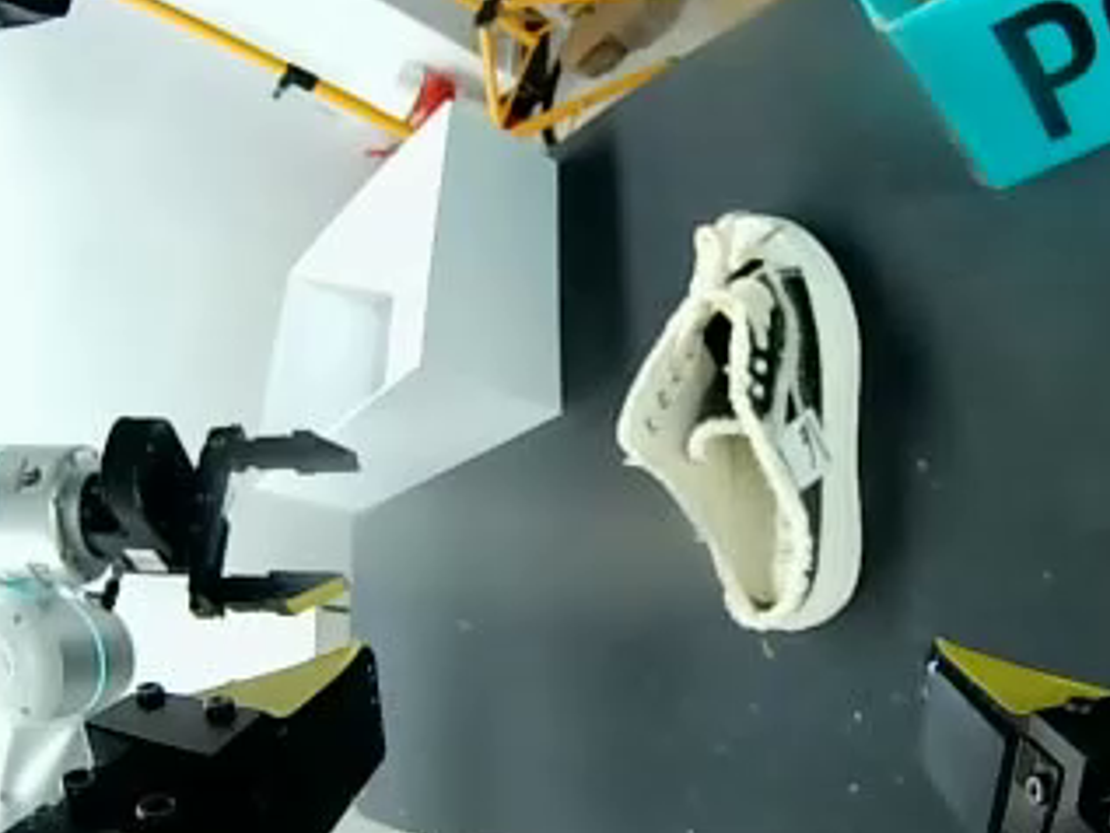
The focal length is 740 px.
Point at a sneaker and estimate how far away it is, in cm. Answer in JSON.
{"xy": [758, 411], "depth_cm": 37.9}
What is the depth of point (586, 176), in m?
0.702
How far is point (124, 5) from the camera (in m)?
1.513
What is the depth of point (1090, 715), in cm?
7.2
